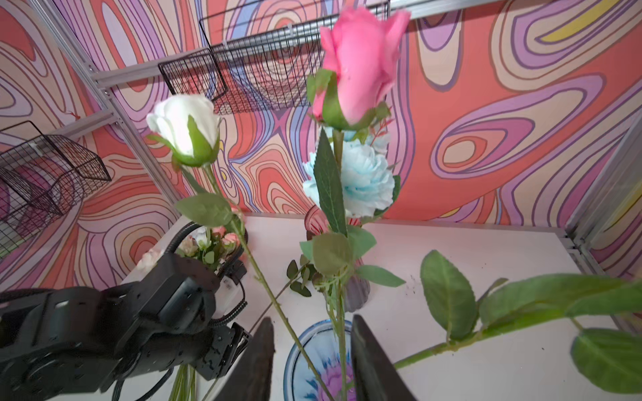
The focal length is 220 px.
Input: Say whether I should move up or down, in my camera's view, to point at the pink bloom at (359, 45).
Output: up
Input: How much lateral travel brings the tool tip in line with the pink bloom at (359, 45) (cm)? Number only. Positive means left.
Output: -2.9
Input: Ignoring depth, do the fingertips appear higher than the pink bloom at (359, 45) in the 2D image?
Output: no
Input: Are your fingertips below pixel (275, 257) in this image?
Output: yes
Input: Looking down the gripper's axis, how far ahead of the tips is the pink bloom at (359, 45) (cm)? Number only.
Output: 7.7
